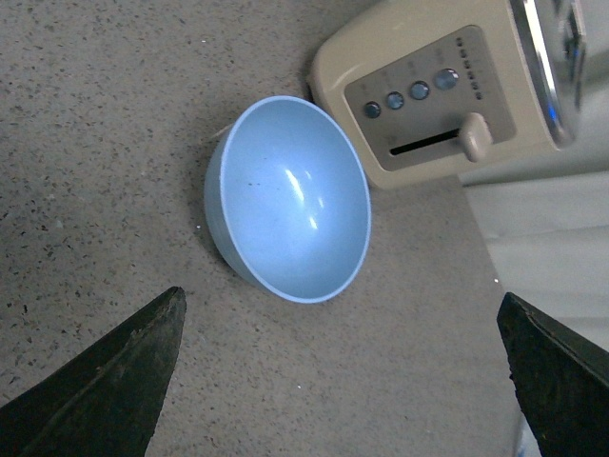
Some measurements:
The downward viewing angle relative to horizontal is 44°.
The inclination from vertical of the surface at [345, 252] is 25°.
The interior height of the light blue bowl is 2.2 inches.
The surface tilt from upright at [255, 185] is 79°.
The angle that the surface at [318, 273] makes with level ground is 66°.
